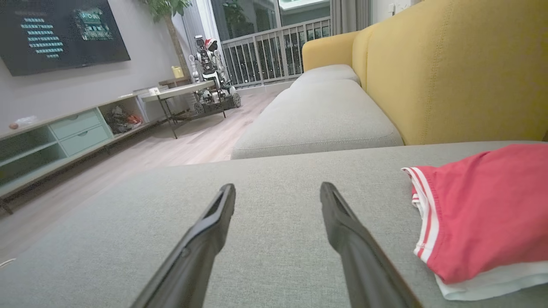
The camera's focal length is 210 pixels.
(1) 15 centimetres — is the point at (142, 241) closer than that to the camera?
Solution: no
(2) How far is the point at (353, 163) from where the picture was taken? Measure in centimetres.
Solution: 39.9
(3) farther from camera: the point at (335, 90) or the point at (465, 232)?
Solution: point at (335, 90)
(4) How much distance lies between the point at (353, 163) and the point at (335, 90), point to point? Measure in centimetres.
Solution: 85.9
(5) What's the range from the camera to the point at (224, 37)? Measure in centimetres.
Solution: 390.8
